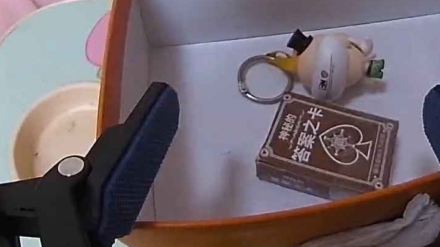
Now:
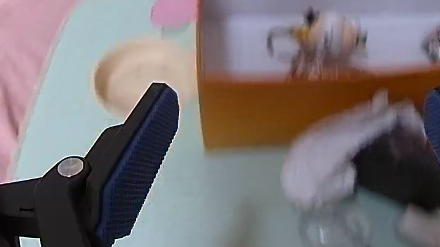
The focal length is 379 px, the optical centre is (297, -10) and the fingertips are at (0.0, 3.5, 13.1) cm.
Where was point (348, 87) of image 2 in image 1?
[366, 203]
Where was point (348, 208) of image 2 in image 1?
out of view
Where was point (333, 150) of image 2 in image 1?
out of view
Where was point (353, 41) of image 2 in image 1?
[364, 70]
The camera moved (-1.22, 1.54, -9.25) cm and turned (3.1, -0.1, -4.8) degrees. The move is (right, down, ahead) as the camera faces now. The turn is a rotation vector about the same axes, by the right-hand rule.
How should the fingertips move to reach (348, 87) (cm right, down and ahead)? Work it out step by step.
Match in image 1: (366, 203)
Lens distortion: too large to triangulate
Estimated depth: about 18.6 cm
Right of the camera: about 2.6 cm
Down from the camera: about 4.9 cm
From the fingertips = (right, down, depth) - fingertips = (2.6, 4.9, 18.6) - (0.0, 3.5, 13.1) = (2.6, 1.4, 5.5) cm
Is that point where the fingertips would close? no
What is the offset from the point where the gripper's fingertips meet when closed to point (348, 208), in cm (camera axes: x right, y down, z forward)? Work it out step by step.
Match in image 1: out of view, so can't triangulate
Estimated depth: about 18.3 cm
Right of the camera: about 2.8 cm
Down from the camera: about 12.1 cm
From the fingertips = (right, down, depth) - fingertips = (2.8, 12.1, 18.3) - (0.0, 3.5, 13.1) = (2.8, 8.6, 5.2) cm
Is that point where the fingertips would close? no
